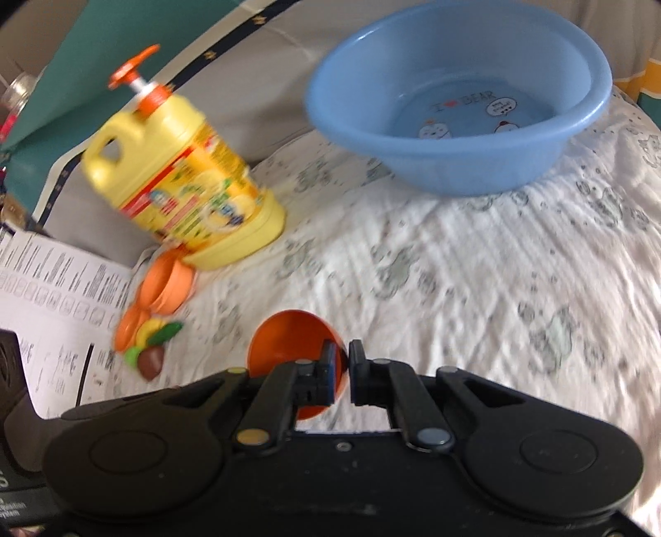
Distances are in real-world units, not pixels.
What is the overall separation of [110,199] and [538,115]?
18.47 inches

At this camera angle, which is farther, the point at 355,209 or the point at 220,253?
the point at 220,253

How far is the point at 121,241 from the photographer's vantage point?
0.54m

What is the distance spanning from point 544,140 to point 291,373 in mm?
171

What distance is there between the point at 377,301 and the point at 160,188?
23.4 cm

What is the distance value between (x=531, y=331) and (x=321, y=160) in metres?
0.28

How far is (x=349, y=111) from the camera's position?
0.27 meters

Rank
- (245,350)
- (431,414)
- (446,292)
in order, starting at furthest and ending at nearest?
1. (245,350)
2. (446,292)
3. (431,414)

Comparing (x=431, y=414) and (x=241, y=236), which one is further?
(x=241, y=236)

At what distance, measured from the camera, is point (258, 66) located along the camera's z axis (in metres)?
0.32

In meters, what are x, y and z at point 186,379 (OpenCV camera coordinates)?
(-0.175, 0.120, 0.298)

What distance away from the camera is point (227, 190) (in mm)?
281

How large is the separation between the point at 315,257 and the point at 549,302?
0.672ft

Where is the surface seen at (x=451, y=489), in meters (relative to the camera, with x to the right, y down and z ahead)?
(0.019, 0.037, 0.041)

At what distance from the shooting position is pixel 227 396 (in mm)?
72

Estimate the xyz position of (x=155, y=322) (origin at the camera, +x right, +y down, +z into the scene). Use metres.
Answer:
(-0.259, 0.070, 0.366)

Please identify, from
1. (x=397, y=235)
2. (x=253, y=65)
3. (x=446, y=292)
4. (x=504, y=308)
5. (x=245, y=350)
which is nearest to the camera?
(x=504, y=308)

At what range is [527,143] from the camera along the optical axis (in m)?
0.14

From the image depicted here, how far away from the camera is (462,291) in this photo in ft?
0.68

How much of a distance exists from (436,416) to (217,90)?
17.54 inches

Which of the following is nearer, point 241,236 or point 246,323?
point 246,323

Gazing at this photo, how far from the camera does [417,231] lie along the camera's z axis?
0.819 ft

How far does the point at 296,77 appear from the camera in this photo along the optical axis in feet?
1.09
